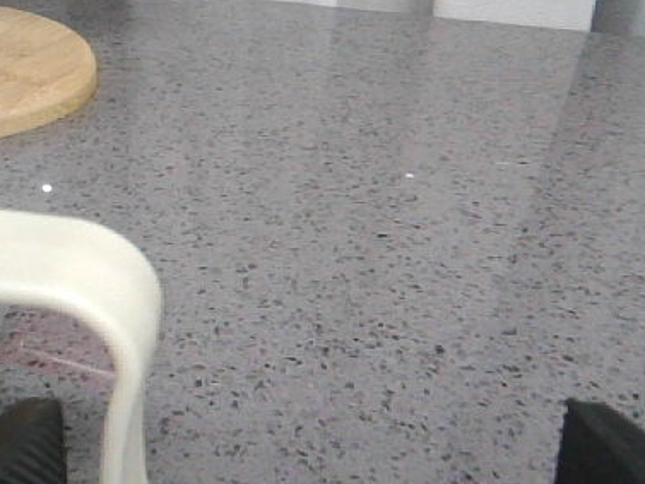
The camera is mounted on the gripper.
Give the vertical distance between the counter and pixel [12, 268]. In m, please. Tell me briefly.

Its height is 0.085 m.

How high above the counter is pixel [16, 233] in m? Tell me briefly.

Its height is 0.085 m.

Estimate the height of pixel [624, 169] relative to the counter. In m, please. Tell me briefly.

It's 0.000 m up.

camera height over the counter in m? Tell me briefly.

It's 0.146 m up.

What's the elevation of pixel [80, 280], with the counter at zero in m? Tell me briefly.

Its height is 0.083 m.

